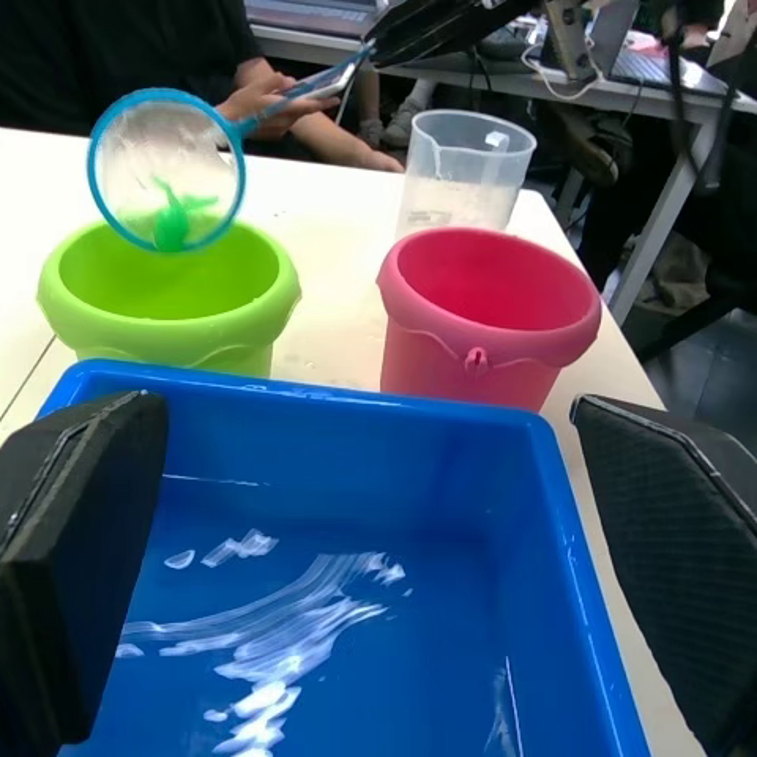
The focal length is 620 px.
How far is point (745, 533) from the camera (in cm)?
6.0
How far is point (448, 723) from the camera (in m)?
0.216
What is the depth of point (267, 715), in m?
0.215
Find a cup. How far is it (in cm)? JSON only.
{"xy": [469, 167], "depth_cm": 44.0}
